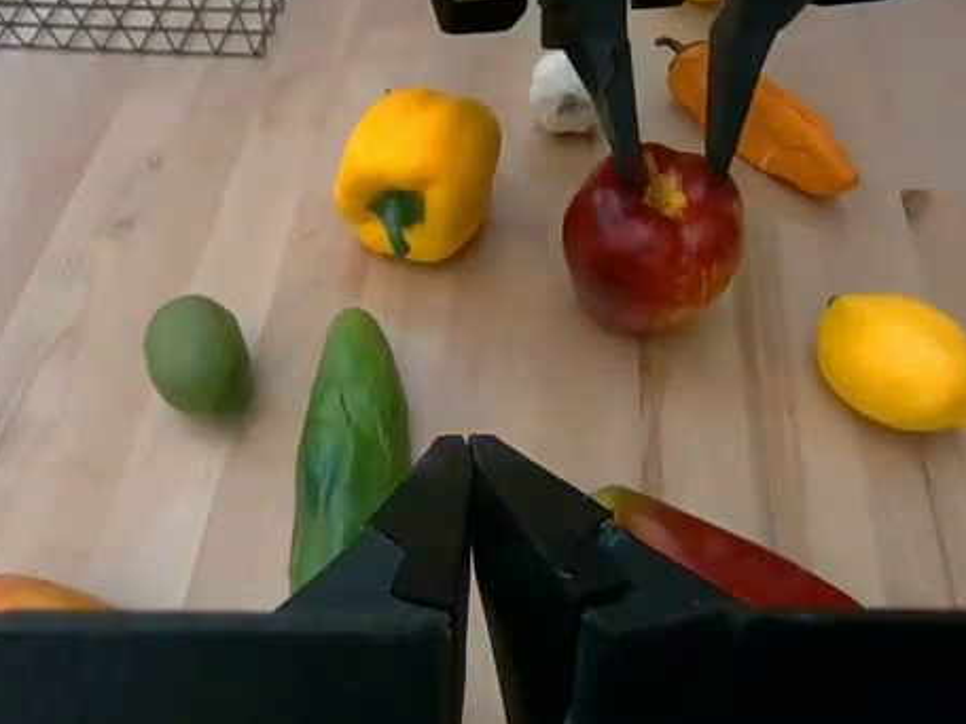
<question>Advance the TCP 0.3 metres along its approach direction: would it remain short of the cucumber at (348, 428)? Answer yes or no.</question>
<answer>no</answer>
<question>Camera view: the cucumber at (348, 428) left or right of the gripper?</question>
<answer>Left.</answer>
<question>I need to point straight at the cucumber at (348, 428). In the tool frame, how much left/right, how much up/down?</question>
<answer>0.031 metres left, 0.066 metres down.</answer>
